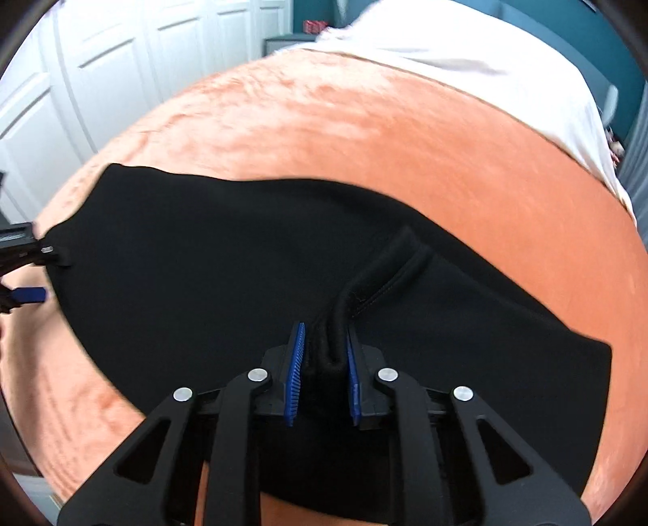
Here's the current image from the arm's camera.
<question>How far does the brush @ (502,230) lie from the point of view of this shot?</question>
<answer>no brush in view</answer>
<question>Point to the black pants, then give the depth in cm.</question>
<answer>(227,259), 16.9cm</answer>
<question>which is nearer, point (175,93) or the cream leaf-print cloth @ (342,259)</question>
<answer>no cream leaf-print cloth in this image</answer>
